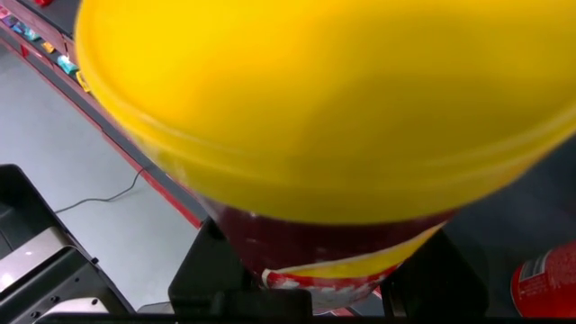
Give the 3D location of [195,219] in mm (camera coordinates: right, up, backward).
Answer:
(-370, -228, -1197)

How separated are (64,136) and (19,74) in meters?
0.729

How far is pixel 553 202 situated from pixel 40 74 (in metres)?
2.390

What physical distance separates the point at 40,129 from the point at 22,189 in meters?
1.540

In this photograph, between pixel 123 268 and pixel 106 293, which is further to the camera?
pixel 123 268

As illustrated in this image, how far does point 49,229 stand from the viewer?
1.457 feet

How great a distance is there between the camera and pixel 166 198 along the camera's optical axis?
1330 mm

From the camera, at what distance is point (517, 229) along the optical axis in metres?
0.254

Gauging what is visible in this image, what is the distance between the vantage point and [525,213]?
26.1cm

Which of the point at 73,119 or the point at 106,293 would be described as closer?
the point at 106,293

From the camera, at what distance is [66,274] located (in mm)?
420

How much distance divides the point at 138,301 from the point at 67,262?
2.939 ft

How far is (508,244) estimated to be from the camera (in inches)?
9.74

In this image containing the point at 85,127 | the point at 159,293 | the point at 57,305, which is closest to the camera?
the point at 57,305

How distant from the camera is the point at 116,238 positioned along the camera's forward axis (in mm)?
1313

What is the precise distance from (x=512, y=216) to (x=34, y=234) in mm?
615

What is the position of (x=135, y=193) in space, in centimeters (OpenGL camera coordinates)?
(-72.6, -14.4, -141.0)

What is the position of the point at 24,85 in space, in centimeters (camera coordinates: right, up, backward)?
(-165.1, 49.4, -184.8)

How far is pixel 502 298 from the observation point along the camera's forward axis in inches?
8.93

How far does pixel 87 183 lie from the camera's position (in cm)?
145.1

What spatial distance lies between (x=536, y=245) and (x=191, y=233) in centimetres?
121.6

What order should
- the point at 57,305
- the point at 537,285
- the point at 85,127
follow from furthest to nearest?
the point at 85,127
the point at 57,305
the point at 537,285

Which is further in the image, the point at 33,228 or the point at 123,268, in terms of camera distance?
the point at 123,268
